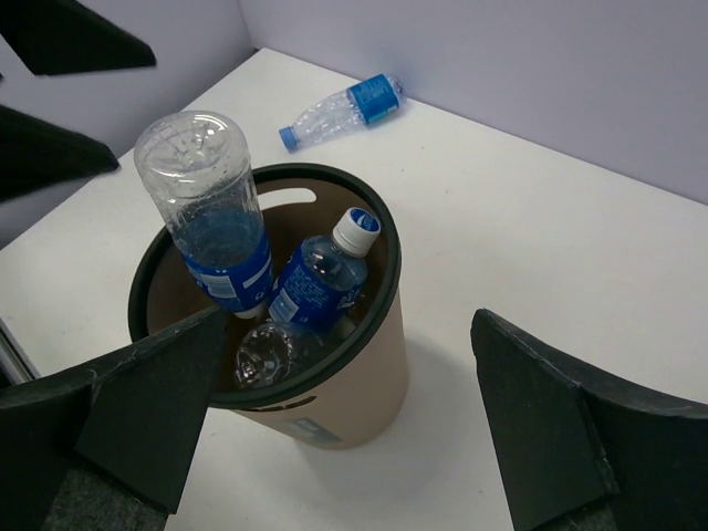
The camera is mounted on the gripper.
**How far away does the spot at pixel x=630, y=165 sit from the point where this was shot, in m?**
0.571m

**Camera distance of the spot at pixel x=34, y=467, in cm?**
6.5cm

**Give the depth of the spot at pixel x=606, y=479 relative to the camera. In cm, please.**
6.7cm

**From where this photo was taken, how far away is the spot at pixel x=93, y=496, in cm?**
7.9cm

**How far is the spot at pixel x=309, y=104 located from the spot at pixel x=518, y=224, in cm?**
45.0cm

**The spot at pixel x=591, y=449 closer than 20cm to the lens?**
Yes

